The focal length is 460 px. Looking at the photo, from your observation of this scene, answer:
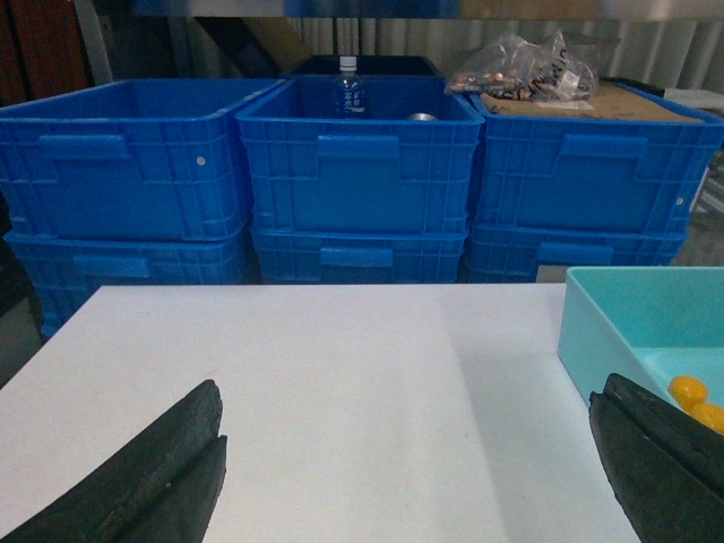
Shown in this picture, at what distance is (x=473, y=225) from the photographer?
0.673 m

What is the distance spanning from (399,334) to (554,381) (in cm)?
17.2

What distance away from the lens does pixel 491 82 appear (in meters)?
0.759

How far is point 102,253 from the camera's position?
612mm

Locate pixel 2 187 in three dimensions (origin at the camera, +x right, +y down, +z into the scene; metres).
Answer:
(-0.468, -0.121, 0.575)

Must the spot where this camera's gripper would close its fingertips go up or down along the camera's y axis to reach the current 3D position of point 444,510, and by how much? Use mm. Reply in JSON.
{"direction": "down", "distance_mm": 147}

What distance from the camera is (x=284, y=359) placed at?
19.29 inches

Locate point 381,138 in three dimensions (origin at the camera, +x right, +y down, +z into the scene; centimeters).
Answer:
(1.1, -17.6, 55.8)

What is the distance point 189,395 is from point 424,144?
20.85 inches

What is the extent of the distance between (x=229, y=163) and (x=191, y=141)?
2.34 inches

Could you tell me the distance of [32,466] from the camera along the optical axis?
14.65 inches

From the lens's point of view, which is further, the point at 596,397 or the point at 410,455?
the point at 410,455

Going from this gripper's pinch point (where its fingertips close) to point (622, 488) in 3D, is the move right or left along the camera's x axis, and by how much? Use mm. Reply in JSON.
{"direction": "right", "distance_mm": 42}

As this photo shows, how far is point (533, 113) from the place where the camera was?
67.4 centimetres

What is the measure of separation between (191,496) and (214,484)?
0.035 feet

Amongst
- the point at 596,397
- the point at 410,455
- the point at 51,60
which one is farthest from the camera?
the point at 51,60

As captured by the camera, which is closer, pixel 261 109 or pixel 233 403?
pixel 233 403

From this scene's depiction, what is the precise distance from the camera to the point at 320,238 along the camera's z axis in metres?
0.639

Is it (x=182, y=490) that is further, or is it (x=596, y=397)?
(x=596, y=397)

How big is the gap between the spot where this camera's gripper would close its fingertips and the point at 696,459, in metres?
0.052

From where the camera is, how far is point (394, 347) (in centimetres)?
50.7

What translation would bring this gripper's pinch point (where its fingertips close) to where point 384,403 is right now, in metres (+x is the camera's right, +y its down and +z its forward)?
(0.002, 0.092, 0.333)

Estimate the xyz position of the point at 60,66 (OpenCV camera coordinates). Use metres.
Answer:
(-0.567, -0.394, 0.825)

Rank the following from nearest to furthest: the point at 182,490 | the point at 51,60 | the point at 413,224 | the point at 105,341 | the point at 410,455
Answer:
1. the point at 182,490
2. the point at 410,455
3. the point at 105,341
4. the point at 413,224
5. the point at 51,60

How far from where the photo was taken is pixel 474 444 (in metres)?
0.390

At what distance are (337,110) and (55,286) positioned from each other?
554 millimetres
